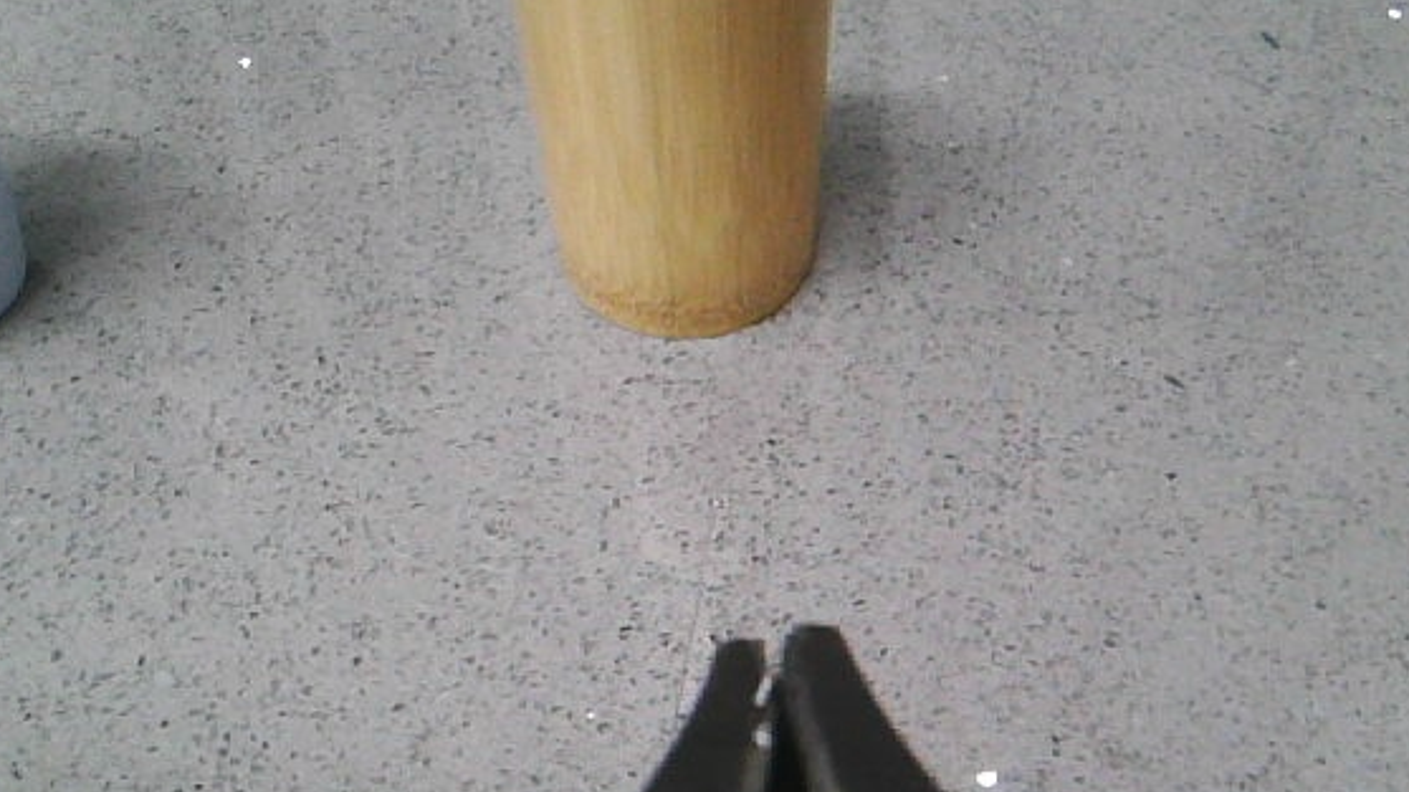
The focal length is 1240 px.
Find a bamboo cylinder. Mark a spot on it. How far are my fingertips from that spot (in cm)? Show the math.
Where the fingertips would meet: at (803, 729), depth ≈ 11.7 cm
Bamboo cylinder: at (636, 36), depth ≈ 27.6 cm
Ahead = object depth − fingertip depth = 27.6 − 11.7 = 15.9 cm
Right of the fingertips ≈ -3.3 cm
Down from the fingertips ≈ -11.0 cm
Distance = √(ahead² + right² + down²) = √(15.9² + (-3.3)² + (-11.0)²) = 19.6 cm
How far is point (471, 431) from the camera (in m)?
0.34
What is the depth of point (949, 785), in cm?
28.0
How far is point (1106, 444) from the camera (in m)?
0.34
